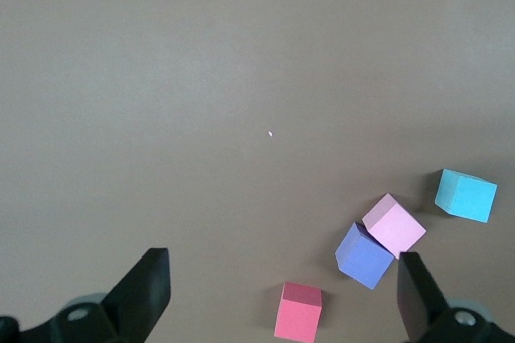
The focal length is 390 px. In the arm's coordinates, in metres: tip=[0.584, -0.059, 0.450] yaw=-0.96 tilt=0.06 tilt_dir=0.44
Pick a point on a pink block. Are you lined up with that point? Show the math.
Pink block: at (391, 225)
Where the gripper would land: (300, 155)
Offset right in the picture ≈ 0.132 m
Offset up in the picture ≈ -0.099 m
Picture right, in the arm's axes = (cos(yaw), sin(yaw)) = (cos(-0.96), sin(-0.96)) = (0.574, -0.819)
Picture up, in the arm's axes = (-sin(yaw), cos(yaw)) = (0.819, 0.574)
Move = offset right × picture right + offset up × picture up = 0.132 × (0.574, -0.819) + (-0.099) × (0.819, 0.574) = (-0.005, -0.165) m
Target = tip + move = (0.584, -0.059) + (-0.005, -0.165) = (0.579, -0.224) m
Length of the move = √((-0.005)² + (-0.165)²) = 0.165 m
Lined up (within 0.02 m)? 0.165 ≥ 0.02, so no
